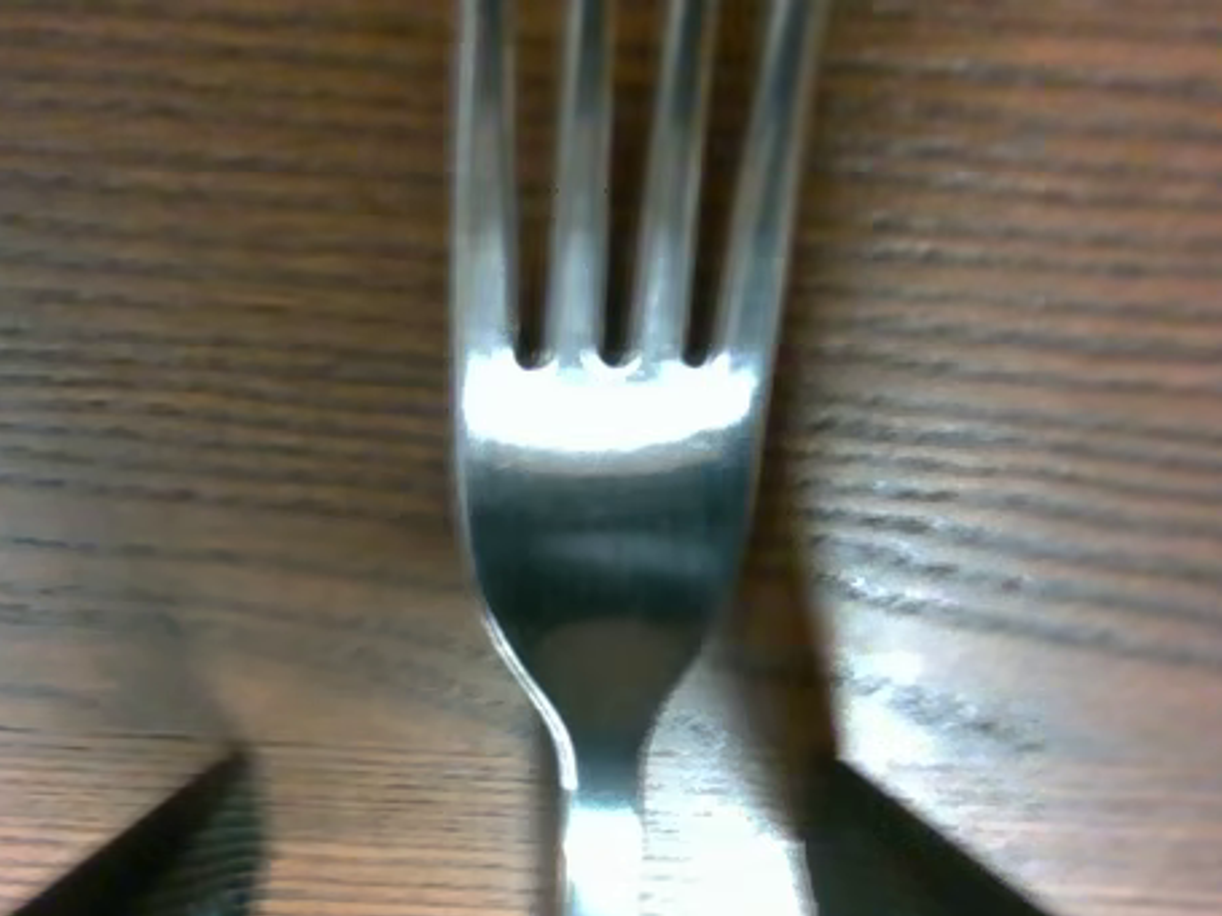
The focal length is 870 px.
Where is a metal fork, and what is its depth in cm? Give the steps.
Location: (602, 444)
Edges: (454, 457), (754, 489)
Span in the image = √((754 − 454)² + (489 − 457)²) = 302 px
True span ≈ 2.6 cm
Depth = focal length × true span / span in the image = 870 × 2.6 / 302 = 7.5 cm
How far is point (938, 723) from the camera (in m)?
0.09
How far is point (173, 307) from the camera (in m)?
0.07
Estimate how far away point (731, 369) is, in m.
0.07
